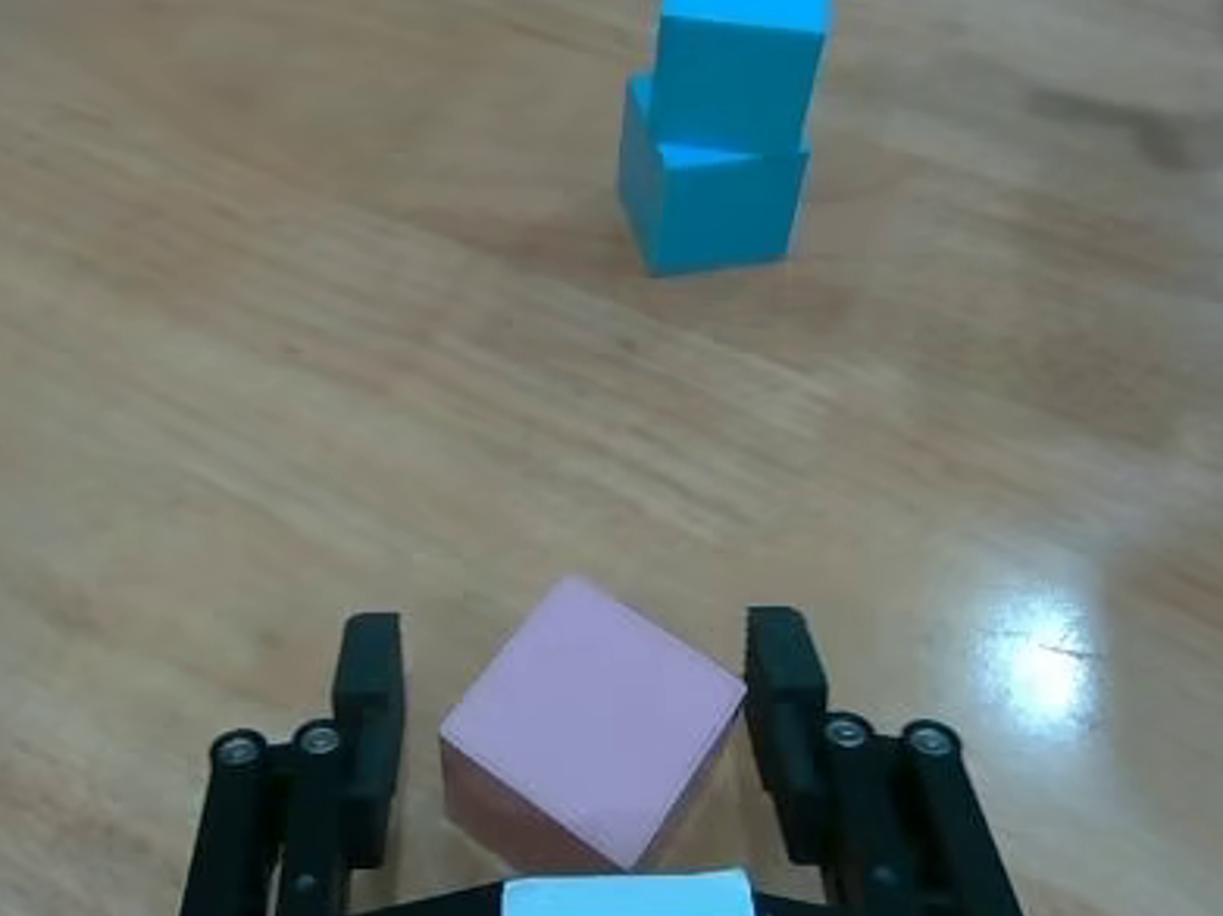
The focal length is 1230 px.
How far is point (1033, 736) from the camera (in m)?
0.191
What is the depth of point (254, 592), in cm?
20.8
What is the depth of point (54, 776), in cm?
18.6
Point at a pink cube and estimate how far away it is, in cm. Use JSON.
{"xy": [586, 729], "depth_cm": 16.0}
